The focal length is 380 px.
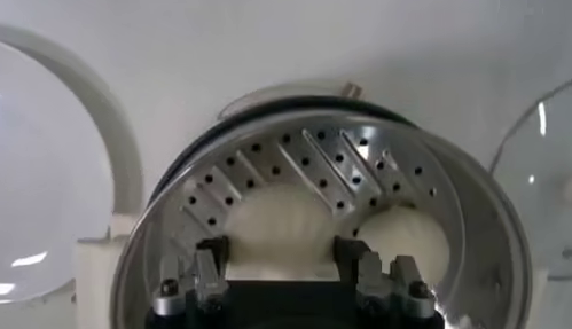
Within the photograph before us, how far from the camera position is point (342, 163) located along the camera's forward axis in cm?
31.2

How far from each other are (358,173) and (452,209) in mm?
90

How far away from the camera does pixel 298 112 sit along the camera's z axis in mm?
238

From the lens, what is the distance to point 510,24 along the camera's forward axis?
44.6cm

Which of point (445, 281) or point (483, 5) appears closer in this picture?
point (445, 281)

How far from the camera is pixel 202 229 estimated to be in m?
0.315

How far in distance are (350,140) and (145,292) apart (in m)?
0.208

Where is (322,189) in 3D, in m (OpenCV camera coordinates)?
(0.030, 0.021, 0.316)

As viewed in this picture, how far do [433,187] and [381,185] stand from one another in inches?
1.79

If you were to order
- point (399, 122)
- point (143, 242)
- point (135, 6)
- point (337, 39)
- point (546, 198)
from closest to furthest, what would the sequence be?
point (399, 122) < point (143, 242) < point (135, 6) < point (337, 39) < point (546, 198)

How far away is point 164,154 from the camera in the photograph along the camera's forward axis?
437mm

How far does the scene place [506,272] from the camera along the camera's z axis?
29.5cm

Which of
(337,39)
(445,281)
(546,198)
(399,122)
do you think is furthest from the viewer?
(546,198)

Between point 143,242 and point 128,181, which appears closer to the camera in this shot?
point 143,242

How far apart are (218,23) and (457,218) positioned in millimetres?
304

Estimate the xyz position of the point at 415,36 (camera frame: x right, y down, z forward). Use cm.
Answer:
(14.6, -14.5, 43.6)

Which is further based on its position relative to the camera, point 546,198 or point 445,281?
point 546,198

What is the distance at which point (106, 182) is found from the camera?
420 millimetres

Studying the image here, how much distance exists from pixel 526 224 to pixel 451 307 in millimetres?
247

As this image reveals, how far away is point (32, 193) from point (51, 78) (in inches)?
5.55

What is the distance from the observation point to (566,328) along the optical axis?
594 mm

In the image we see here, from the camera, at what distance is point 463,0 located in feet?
1.415

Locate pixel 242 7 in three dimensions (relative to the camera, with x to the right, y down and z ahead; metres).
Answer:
(-0.047, -0.168, 0.402)
